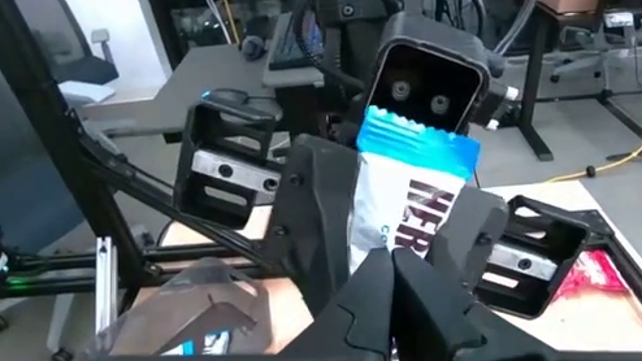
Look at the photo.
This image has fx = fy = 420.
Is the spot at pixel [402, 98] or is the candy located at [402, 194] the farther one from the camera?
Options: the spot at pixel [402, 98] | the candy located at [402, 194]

the spot at pixel [402, 98]

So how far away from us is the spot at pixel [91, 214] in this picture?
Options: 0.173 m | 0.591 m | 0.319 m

0.591 m

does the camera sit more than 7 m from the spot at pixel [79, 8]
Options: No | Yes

No

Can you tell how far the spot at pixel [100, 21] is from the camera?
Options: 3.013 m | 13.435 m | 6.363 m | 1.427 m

3.013 m

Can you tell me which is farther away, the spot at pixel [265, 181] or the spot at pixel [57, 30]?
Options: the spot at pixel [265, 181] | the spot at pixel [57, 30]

the spot at pixel [57, 30]

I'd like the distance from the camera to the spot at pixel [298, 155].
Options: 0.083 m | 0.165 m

0.165 m

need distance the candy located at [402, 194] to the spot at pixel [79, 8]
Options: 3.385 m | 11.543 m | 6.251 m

3.385 m

